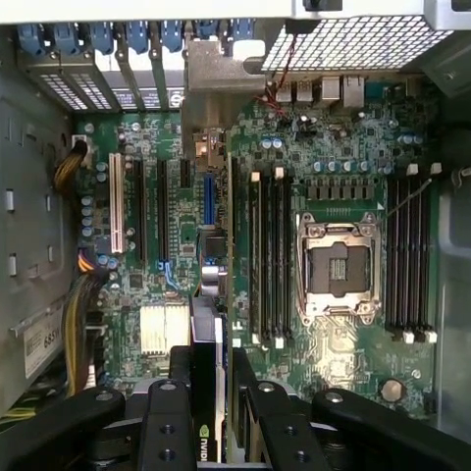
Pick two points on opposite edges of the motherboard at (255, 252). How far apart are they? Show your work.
True span: about 31.3 cm
Endpoints: (83, 254), (436, 250)
Apparent span = sqrt((436 - 83)^2 + (254 - 250)^2) = 353 px
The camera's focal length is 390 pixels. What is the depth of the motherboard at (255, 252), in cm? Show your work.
Distance from the camera = focal length * true span / apparent span = 390 * 31.3 / 353 = 34.6 cm
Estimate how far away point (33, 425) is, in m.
0.09
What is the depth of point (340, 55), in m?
0.28
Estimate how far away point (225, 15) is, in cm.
19.0
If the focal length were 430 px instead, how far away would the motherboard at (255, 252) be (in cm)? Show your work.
Distance from the camera = focal length * true span / apparent span = 430 * 31.3 / 353 = 38.1 cm
